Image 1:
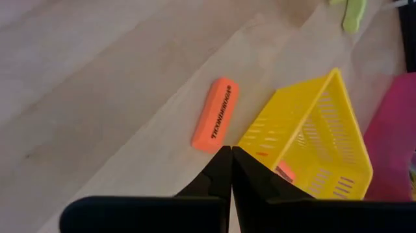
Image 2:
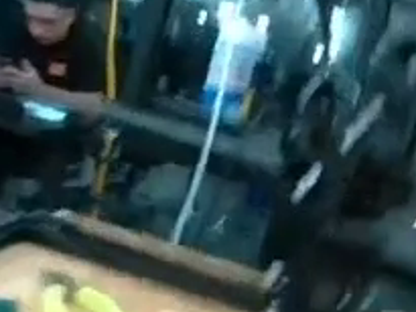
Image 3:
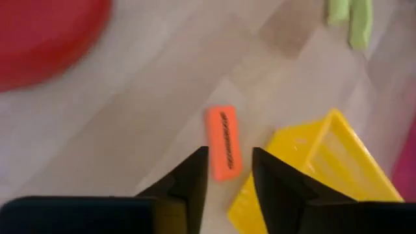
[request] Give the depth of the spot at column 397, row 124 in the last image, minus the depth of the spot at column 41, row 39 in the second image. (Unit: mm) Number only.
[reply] -2145
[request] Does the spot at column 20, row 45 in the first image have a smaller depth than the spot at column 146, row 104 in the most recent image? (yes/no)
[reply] Yes.
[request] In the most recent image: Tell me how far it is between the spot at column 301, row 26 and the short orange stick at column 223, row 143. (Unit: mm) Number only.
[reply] 151
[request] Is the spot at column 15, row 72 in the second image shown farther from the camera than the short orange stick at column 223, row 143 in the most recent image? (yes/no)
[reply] Yes.
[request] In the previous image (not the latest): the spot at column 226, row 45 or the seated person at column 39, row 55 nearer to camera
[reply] spot at column 226, row 45
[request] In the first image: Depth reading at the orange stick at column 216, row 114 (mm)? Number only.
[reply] 161
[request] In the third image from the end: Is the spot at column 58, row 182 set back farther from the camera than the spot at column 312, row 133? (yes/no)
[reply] No.
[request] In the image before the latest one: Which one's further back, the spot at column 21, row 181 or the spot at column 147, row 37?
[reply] spot at column 21, row 181
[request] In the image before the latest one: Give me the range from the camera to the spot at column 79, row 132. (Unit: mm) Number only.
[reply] 2344
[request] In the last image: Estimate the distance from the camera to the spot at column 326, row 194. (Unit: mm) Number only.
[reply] 60
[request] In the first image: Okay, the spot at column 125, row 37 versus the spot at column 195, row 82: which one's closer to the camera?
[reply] spot at column 125, row 37
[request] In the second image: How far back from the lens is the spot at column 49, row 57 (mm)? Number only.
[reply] 2459
